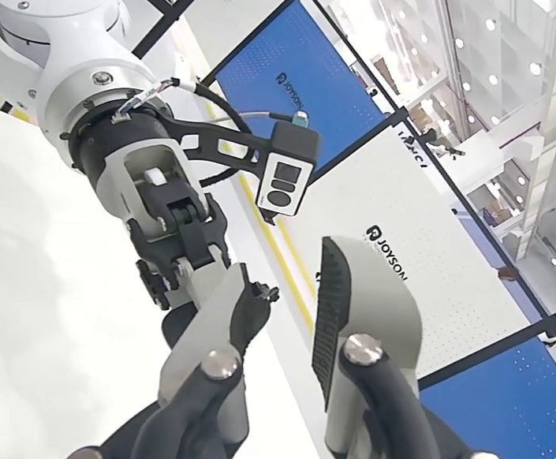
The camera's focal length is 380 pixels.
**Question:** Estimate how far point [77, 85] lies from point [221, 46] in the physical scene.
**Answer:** 229.7 cm.

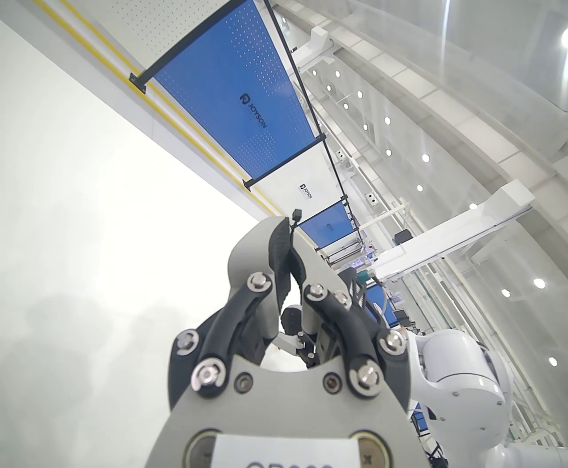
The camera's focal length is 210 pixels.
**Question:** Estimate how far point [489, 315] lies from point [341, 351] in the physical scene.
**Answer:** 684.9 cm.

